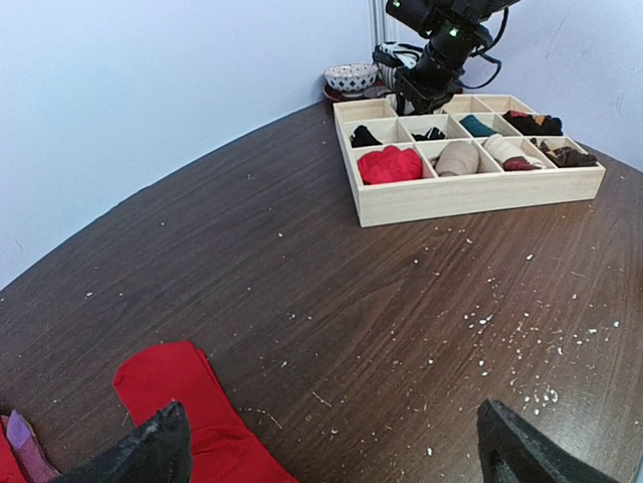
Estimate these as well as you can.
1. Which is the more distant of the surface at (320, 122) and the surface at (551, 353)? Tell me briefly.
Probably the surface at (320, 122).
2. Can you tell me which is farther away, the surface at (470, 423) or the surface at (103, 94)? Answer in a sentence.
It would be the surface at (103, 94).
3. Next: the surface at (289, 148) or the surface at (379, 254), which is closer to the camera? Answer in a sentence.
The surface at (379, 254) is closer.
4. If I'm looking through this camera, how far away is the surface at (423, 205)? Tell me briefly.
0.356 m, roughly.
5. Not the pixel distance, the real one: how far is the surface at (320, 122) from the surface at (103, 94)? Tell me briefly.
Close to 0.382 m.
